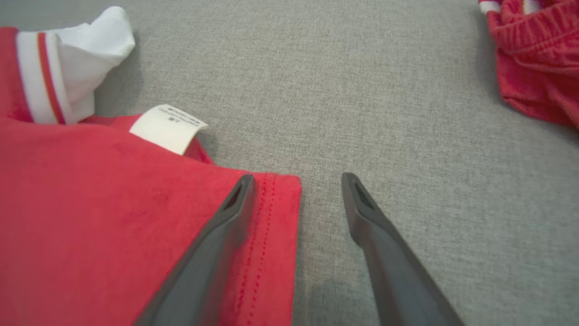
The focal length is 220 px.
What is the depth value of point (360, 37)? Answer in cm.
Around 16.0 centimetres.

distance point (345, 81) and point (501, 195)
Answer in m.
Around 0.102 metres.

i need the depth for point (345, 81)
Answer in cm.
Around 14.2 centimetres.

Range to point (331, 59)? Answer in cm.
Around 15.2 centimetres.

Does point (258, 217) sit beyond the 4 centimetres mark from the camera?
Yes.

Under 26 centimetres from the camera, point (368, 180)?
Yes.

